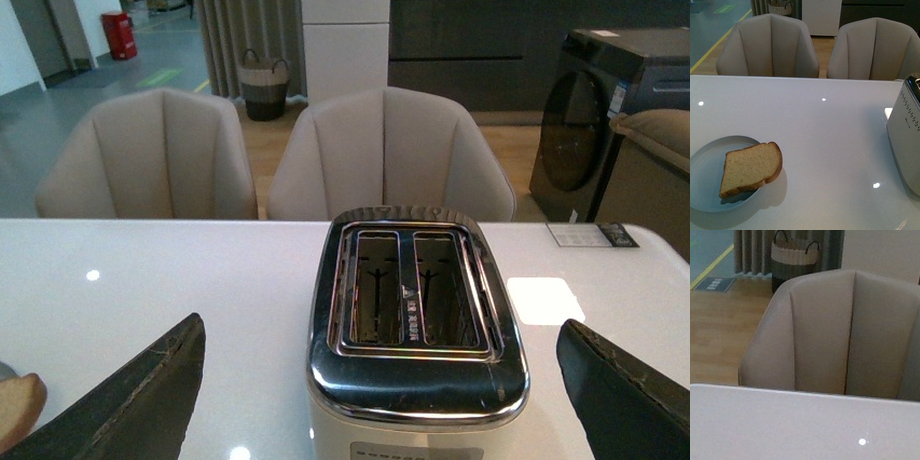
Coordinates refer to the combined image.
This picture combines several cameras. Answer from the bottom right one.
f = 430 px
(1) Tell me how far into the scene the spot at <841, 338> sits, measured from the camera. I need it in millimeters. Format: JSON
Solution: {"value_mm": 927}
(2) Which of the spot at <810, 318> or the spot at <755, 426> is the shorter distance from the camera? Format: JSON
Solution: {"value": "spot at <755, 426>"}
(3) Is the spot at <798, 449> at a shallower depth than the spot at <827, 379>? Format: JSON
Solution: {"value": true}
